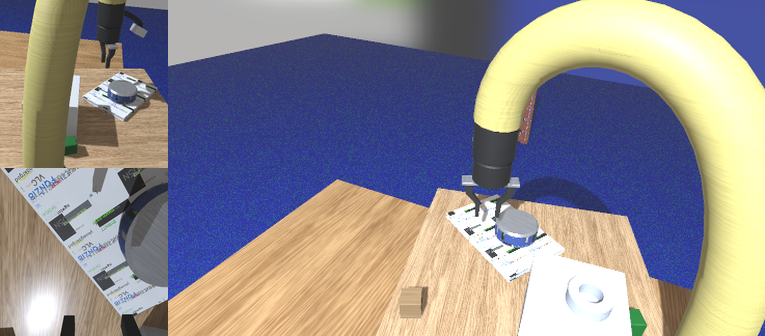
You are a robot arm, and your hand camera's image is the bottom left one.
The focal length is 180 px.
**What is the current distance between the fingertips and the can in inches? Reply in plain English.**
About 3.1 inches from the can.

